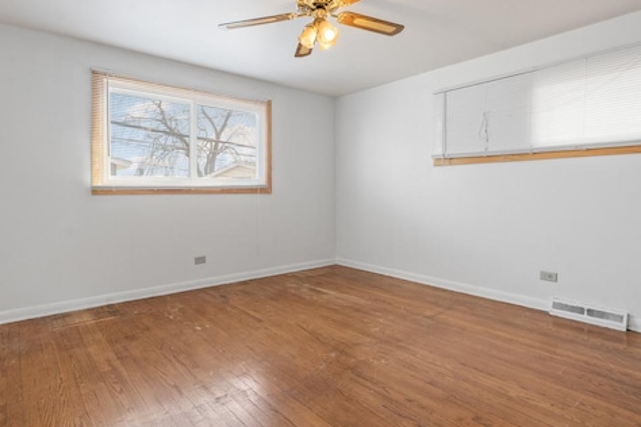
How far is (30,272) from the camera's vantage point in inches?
116

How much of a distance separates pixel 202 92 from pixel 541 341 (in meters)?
3.94

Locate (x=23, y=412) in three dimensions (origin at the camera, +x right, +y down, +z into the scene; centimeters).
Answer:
(-148, 99, 173)

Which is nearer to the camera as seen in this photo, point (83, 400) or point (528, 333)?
point (83, 400)

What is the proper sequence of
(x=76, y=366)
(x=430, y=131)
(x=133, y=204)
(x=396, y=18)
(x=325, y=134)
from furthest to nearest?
(x=325, y=134) > (x=430, y=131) > (x=133, y=204) > (x=396, y=18) > (x=76, y=366)

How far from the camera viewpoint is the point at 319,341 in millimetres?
2710

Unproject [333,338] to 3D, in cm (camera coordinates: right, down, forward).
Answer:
(8, 93, 277)

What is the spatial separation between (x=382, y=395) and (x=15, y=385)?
6.76 ft

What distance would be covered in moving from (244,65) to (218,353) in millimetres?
2996

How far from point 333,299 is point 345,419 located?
197cm

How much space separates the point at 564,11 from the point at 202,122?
11.6 feet

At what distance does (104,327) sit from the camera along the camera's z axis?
2.82 m

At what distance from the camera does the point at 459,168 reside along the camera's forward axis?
13.6 feet

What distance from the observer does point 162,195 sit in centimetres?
374

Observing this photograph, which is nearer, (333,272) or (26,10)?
(26,10)

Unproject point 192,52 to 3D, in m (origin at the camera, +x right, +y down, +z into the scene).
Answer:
(-1.30, -1.64, 3.46)

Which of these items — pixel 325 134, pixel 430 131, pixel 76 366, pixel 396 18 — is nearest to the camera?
pixel 76 366

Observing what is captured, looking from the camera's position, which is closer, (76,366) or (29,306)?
(76,366)

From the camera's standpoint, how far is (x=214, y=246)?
164 inches

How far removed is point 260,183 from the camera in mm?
4606

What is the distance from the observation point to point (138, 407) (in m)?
1.82

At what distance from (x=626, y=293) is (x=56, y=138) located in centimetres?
502

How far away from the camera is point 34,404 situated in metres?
1.79
